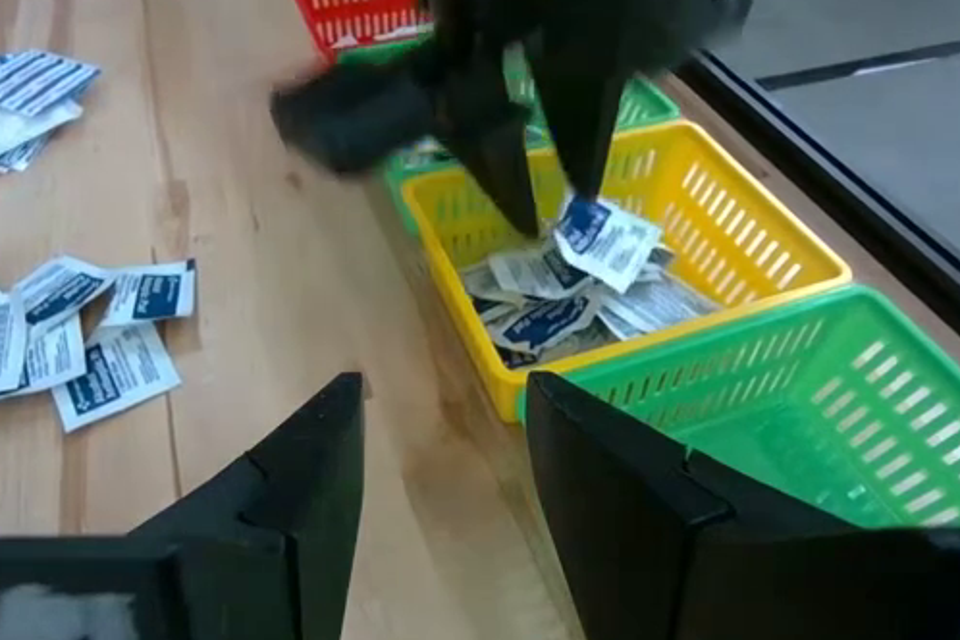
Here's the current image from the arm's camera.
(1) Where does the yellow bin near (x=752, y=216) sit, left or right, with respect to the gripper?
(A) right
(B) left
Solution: A
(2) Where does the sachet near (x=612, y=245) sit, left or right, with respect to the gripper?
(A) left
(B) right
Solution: B
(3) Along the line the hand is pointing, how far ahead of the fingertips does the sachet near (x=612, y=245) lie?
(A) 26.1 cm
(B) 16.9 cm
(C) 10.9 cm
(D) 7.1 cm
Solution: B
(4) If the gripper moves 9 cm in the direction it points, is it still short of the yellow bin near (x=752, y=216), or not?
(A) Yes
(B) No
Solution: A
